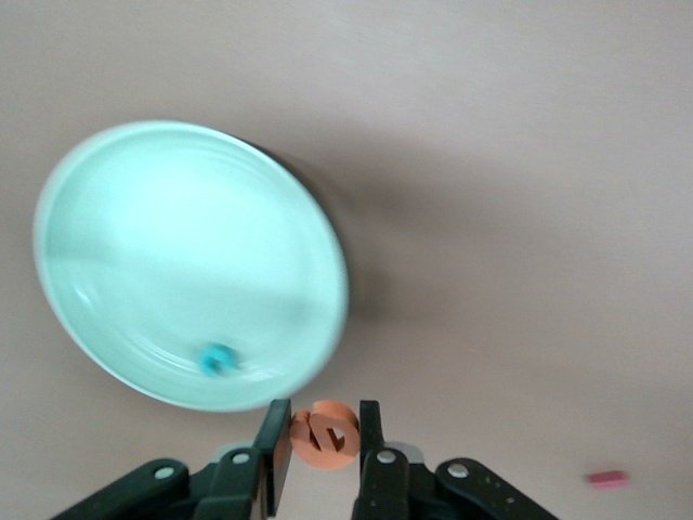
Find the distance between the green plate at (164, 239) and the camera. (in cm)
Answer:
Roughly 28.0 centimetres.
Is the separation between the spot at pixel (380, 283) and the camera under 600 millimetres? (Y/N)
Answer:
Y.
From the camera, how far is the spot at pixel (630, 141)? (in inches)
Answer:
9.5 inches.
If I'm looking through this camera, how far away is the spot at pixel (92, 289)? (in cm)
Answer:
Roughly 29.1 centimetres from the viewpoint.
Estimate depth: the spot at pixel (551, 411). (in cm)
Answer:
Looks like 31.3 centimetres.
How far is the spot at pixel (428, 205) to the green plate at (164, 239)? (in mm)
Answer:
Close to 175 millimetres.
